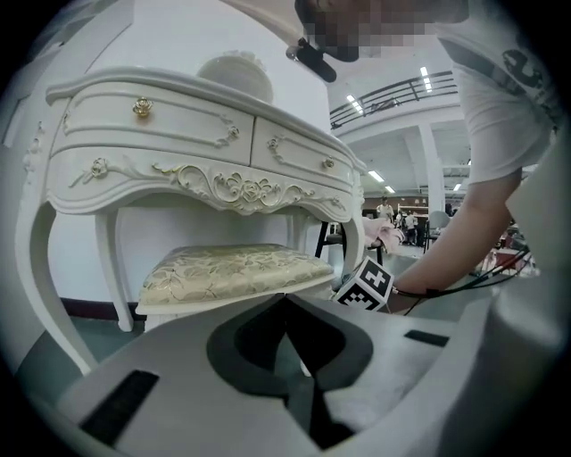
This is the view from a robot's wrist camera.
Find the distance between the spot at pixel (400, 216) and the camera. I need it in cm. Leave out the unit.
466.5

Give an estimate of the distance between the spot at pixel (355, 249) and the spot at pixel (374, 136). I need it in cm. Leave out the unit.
297.2

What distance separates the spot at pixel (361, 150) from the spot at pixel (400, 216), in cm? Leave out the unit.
370.3

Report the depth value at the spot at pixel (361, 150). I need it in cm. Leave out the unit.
288.6

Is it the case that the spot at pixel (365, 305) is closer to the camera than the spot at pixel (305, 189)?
Yes.

